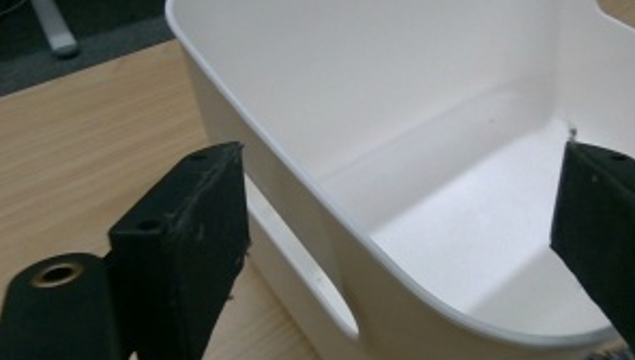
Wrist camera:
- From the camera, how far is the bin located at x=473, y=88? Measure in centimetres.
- About 34 centimeters.
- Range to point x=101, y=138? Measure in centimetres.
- About 34 centimeters.
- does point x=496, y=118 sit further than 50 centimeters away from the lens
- No.
